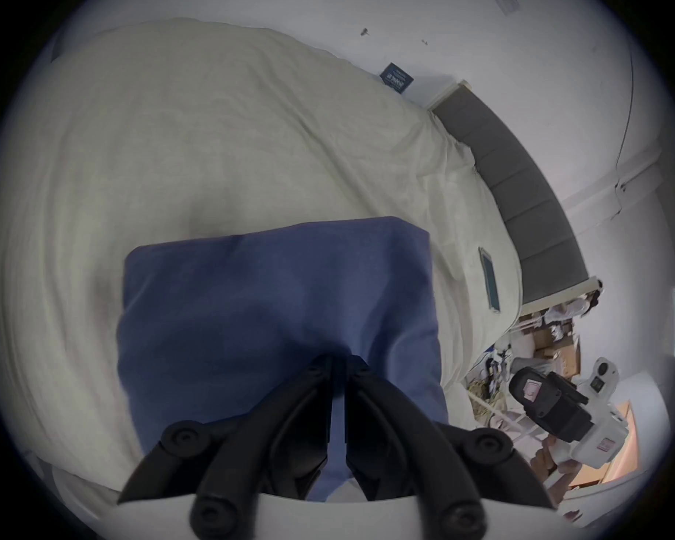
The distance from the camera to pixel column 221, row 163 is 15.4 cm.
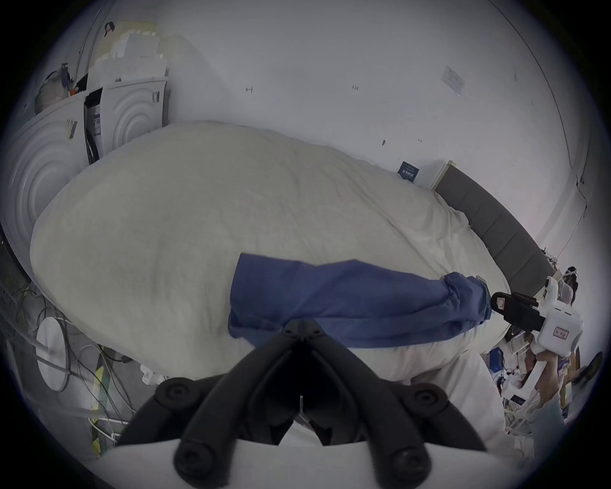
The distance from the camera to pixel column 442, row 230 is 63.9 cm.
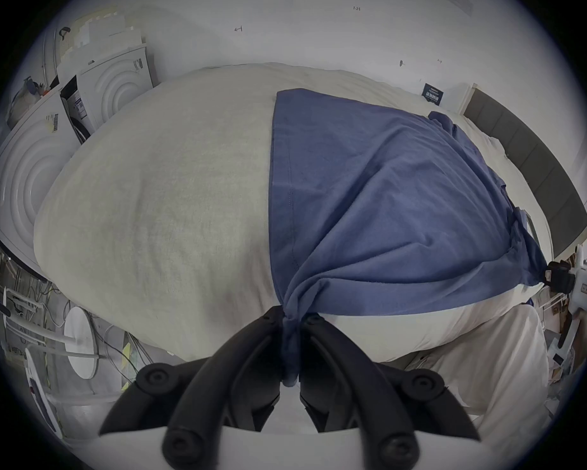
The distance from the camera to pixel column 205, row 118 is 26.0 cm.
